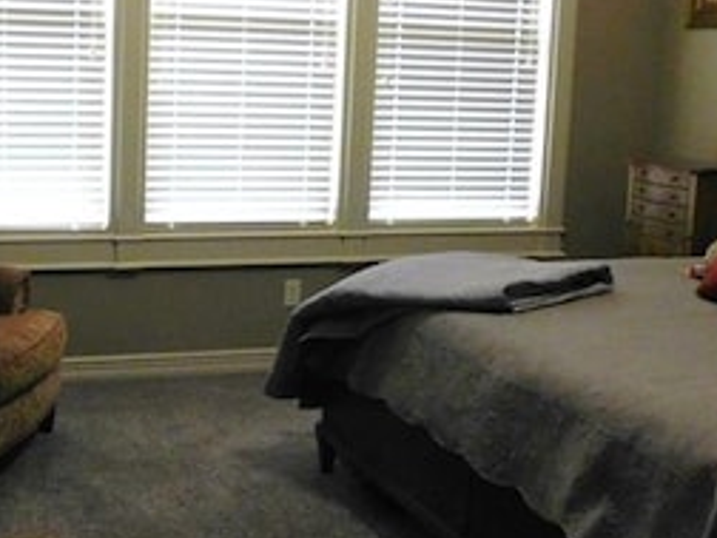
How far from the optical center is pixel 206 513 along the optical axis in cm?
340

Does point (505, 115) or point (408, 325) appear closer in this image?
point (408, 325)

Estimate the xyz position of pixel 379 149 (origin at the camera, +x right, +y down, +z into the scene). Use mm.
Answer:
(85, -510, 4992)

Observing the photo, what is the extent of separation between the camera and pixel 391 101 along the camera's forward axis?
196 inches

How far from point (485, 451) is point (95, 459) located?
1.52 metres

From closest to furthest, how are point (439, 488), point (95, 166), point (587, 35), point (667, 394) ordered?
1. point (667, 394)
2. point (439, 488)
3. point (95, 166)
4. point (587, 35)

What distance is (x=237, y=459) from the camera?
3.85m

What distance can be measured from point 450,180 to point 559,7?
0.89 metres

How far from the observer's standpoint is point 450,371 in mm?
2950

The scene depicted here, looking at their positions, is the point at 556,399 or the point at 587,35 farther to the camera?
the point at 587,35

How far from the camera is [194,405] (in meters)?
4.37

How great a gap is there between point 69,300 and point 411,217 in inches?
60.2

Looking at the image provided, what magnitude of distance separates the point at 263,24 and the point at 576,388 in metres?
2.57

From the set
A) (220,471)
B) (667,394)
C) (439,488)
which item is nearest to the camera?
(667,394)

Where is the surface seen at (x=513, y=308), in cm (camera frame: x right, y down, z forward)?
(39, 10, 312)

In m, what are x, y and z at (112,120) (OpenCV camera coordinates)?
(-0.97, -0.58, 4.48)

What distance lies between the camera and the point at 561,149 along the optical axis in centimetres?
533

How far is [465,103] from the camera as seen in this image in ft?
16.8

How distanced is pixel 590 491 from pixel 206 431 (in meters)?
1.96

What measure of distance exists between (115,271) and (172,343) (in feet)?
1.29

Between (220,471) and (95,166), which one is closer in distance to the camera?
(220,471)

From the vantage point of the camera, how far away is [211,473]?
3703mm

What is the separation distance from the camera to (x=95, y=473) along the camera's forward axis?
3616mm
